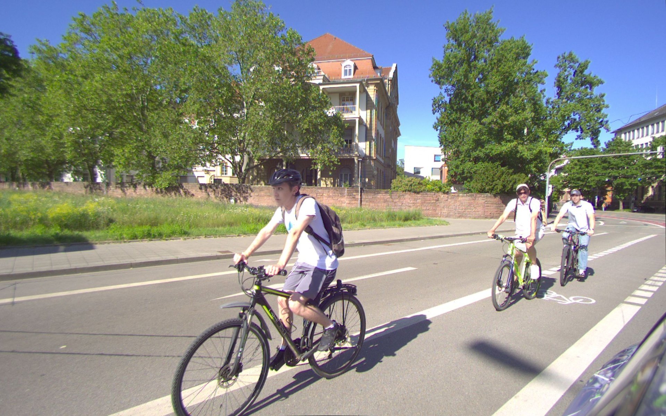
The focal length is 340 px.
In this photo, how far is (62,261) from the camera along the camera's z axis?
7.48m

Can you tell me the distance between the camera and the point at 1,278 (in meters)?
6.39

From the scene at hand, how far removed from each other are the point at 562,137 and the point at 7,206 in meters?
39.5

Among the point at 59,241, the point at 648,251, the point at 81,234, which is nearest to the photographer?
the point at 59,241

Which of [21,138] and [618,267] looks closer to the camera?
[618,267]

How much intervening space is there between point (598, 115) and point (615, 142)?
61164 mm

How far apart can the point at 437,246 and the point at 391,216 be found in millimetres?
8763

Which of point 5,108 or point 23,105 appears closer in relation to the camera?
point 23,105

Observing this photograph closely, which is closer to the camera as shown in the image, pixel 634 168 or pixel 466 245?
pixel 466 245

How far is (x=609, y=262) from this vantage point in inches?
366

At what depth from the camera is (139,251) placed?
349 inches

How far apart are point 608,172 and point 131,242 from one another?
9238 centimetres

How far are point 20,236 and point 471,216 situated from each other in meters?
30.3

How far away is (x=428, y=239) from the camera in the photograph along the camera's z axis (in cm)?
1484

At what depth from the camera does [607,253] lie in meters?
11.0

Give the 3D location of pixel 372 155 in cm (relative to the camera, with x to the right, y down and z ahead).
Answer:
(526, -567, 4177)

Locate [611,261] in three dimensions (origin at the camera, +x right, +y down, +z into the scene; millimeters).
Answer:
(7677, 1517, 9360)

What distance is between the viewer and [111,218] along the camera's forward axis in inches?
463

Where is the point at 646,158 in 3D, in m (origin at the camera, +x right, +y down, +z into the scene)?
(57.53, -7.87, 62.36)

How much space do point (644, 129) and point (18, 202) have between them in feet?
345

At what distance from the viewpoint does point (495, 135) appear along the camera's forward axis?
3440cm

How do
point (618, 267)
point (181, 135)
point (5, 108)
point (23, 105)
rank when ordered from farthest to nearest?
point (5, 108)
point (23, 105)
point (181, 135)
point (618, 267)

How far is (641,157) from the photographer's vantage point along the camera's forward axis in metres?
62.4
